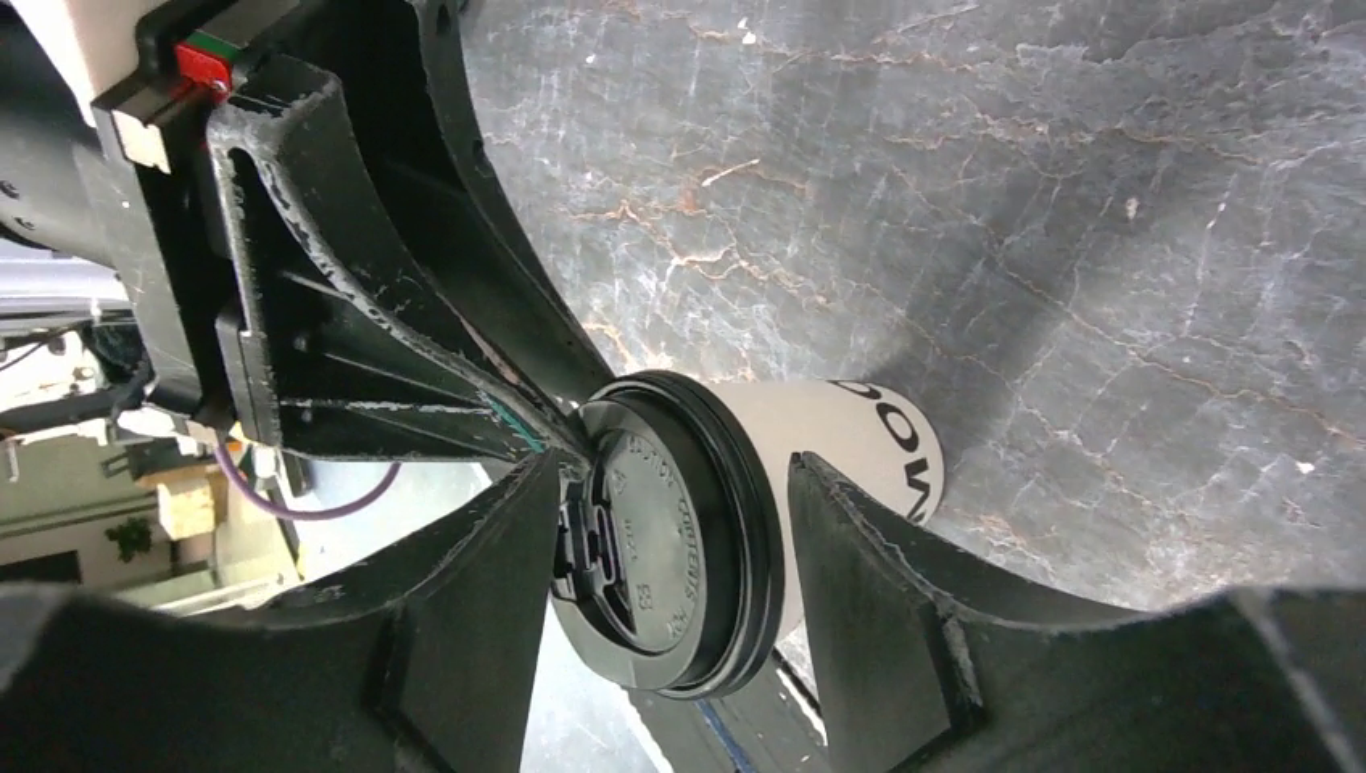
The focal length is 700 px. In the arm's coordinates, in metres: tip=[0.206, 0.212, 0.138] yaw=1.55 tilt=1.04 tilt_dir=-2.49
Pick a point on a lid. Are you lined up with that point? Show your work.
Lid: at (666, 599)
Where the gripper would land if lowered vertically: (733, 452)
Error right in the image ≈ -0.014 m
Error up in the image ≈ -0.039 m
Image right, in the arm's axes = (cos(yaw), sin(yaw)) = (cos(1.55), sin(1.55)) = (0.021, 1.000)
Image up, in the arm's axes = (-sin(yaw), cos(yaw)) = (-1.000, 0.021)
Move = error right × image right + error up × image up = -0.014 × (0.021, 1.000) + (-0.039) × (-1.000, 0.021) = (0.039, -0.015) m
New position = tip + move = (0.206, 0.212) + (0.039, -0.015) = (0.245, 0.197) m
Distance to move = √(0.039² + (-0.015)²) = 0.042 m
Lined up (within 0.02 m)? 0.042 ≥ 0.02, so no
